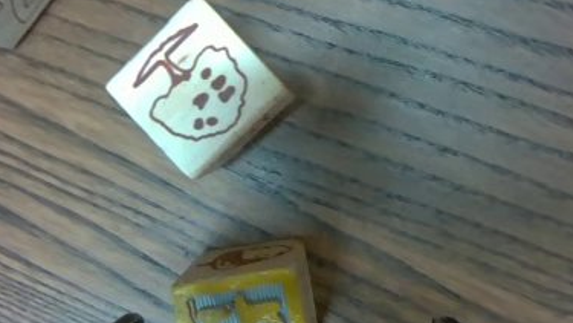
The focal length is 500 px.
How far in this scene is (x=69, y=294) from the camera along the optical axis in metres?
0.148

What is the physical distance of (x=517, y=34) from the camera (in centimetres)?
13.2

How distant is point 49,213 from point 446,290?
117 millimetres

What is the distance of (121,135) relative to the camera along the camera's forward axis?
143mm

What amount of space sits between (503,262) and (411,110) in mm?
49

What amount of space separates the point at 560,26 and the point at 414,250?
0.071m

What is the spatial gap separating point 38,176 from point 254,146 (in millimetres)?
65

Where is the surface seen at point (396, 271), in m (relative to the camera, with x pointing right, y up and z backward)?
(0.031, -0.031, -0.139)

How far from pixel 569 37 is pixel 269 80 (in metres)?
0.083

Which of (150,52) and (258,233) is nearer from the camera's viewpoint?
(150,52)

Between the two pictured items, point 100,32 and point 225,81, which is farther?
point 100,32

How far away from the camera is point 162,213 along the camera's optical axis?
0.144 metres

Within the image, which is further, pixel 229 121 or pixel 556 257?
pixel 556 257

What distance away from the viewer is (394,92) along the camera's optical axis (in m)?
0.135

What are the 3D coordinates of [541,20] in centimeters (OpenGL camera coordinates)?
(6.8, 3.7, -13.1)

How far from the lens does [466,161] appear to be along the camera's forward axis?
0.444ft

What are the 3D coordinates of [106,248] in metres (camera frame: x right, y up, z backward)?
(-0.053, -0.026, -0.146)

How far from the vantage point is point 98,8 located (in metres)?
0.140

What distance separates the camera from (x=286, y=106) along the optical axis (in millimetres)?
138

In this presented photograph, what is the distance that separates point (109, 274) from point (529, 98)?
129mm

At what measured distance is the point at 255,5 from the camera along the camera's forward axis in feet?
0.449
